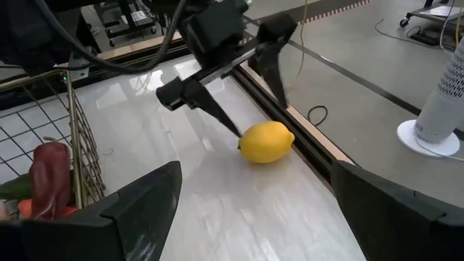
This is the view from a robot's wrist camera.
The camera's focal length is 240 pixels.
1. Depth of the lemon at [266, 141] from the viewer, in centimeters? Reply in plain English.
Relative to the camera, the lemon at [266, 141] sits at a depth of 28.8 centimeters.
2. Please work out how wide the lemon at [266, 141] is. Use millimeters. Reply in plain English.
Edge to edge, the lemon at [266, 141] spans 62 millimeters.
